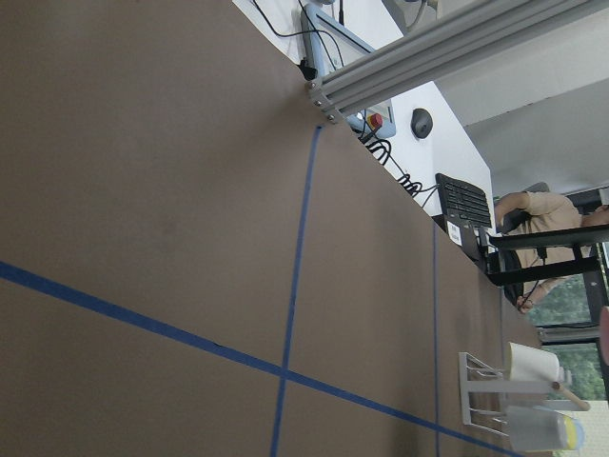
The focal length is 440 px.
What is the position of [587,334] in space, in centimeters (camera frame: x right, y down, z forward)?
(85.1, 31.2, 132.7)

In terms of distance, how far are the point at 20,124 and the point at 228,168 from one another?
202 millimetres

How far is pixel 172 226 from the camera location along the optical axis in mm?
405

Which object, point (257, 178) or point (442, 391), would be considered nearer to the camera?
point (257, 178)

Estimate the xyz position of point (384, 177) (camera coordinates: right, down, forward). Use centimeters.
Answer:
(14.1, -9.5, 78.2)

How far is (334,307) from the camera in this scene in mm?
580

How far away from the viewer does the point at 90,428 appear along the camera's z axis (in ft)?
1.028

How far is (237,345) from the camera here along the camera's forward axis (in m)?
0.436

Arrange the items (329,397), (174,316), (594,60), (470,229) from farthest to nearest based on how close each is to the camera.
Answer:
(594,60) > (470,229) > (329,397) > (174,316)

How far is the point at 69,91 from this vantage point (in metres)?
0.354

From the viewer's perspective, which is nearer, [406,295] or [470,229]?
[406,295]

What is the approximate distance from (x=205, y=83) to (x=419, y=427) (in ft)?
1.917

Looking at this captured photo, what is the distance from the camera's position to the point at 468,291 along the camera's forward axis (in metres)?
0.999

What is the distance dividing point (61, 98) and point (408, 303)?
59.0 cm

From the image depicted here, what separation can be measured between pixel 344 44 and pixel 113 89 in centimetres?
66.2

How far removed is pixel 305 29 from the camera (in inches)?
33.39

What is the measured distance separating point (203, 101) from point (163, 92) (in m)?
0.049

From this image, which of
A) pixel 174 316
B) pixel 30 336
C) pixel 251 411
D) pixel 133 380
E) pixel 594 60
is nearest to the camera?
pixel 30 336

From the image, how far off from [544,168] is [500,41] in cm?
248.3

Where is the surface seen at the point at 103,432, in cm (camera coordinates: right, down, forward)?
(-14.6, 14.6, 31.9)

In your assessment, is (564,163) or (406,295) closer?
(406,295)

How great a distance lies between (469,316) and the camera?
0.969 meters

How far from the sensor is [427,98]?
1384 millimetres
